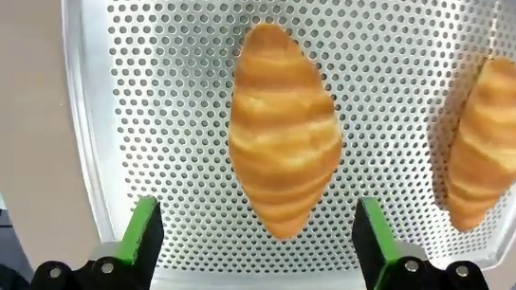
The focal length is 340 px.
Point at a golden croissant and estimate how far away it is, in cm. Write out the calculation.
Pixel: (285, 134)
Endpoints: (228, 142), (335, 115)
Span in pixels = sqrt((335 - 228)**2 + (142 - 115)**2) = 110 px
True span ~ 6.4 cm
Depth = focal length * true span / span in pixels = 340 * 6.4 / 110 = 19.8 cm
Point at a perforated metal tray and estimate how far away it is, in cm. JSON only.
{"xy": [399, 7], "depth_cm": 20.3}
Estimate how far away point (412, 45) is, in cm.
21.2
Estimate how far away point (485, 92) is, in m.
0.200
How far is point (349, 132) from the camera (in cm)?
23.3
